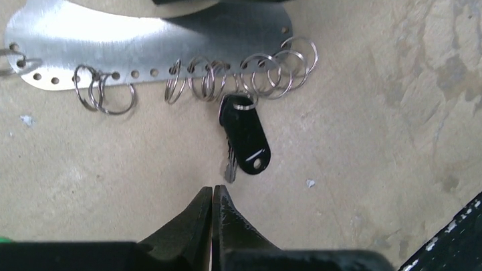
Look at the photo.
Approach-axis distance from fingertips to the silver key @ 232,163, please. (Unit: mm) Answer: 23 millimetres along the approach axis.
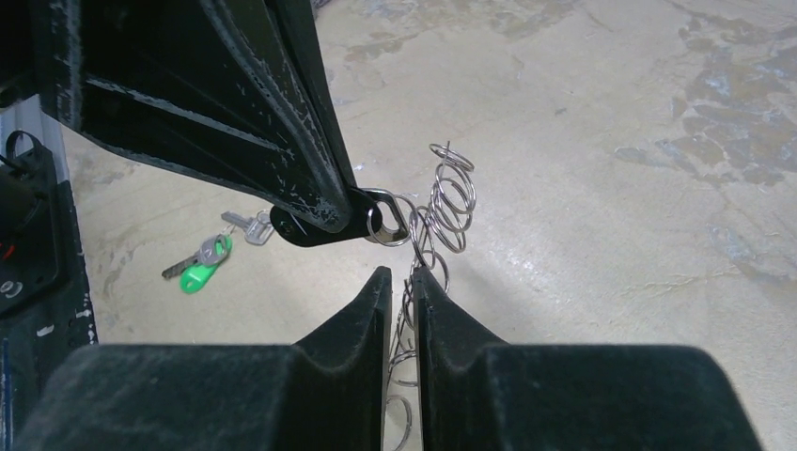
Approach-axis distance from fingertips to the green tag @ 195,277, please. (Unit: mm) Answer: 76 millimetres along the approach axis.
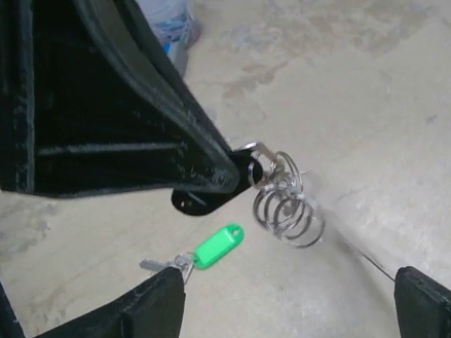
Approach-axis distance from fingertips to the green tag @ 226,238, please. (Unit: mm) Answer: 140 millimetres along the approach axis.
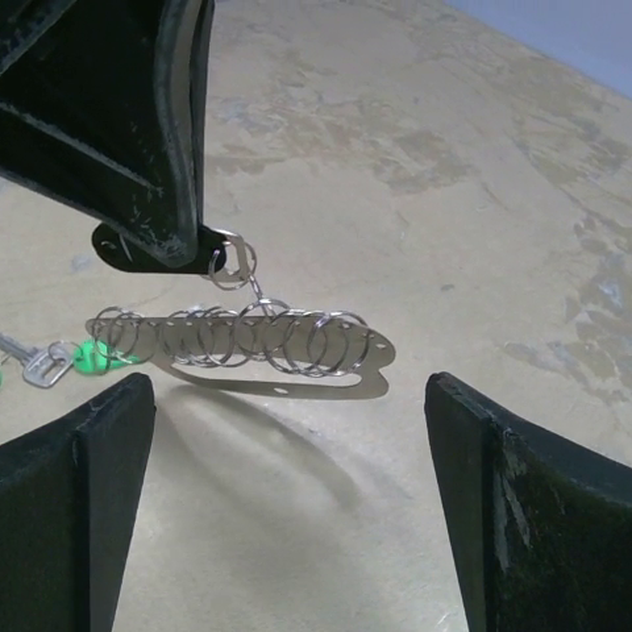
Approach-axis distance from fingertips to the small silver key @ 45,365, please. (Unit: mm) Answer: 93 millimetres along the approach axis.
